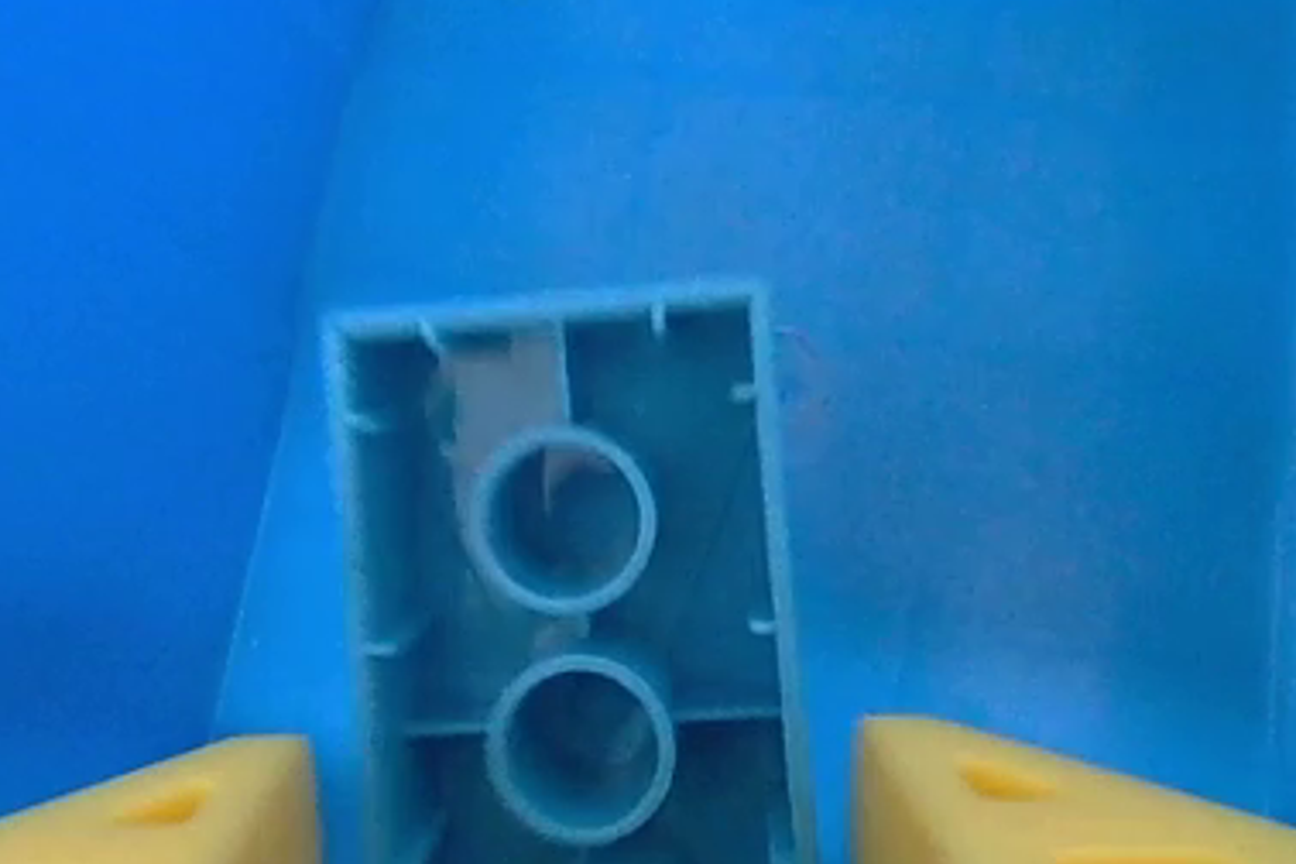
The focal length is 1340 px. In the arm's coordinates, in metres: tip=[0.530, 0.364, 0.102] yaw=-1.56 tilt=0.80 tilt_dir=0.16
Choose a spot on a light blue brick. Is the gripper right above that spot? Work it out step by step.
Light blue brick: pixel (570, 728)
Where the gripper would land: (587, 788)
Error right in the picture ≈ -0.002 m
Error up in the picture ≈ 0.004 m
Picture right, in the arm's axes = (cos(yaw), sin(yaw)) = (cos(-1.56), sin(-1.56)) = (0.011, -1.000)
Picture up, in the arm's axes = (-sin(yaw), cos(yaw)) = (1.000, 0.011)
Move = error right * picture right + error up * picture up = -0.002 * (0.011, -1.000) + 0.004 * (1.000, 0.011) = (0.004, 0.002) m
Target = tip + move = (0.530, 0.364) + (0.004, 0.002) = (0.534, 0.366) m
Length of the move = sqrt(0.004^2 + 0.002^2) = 0.004 m
Lined up (within 0.02 m)? 0.004 < 0.02, so yes
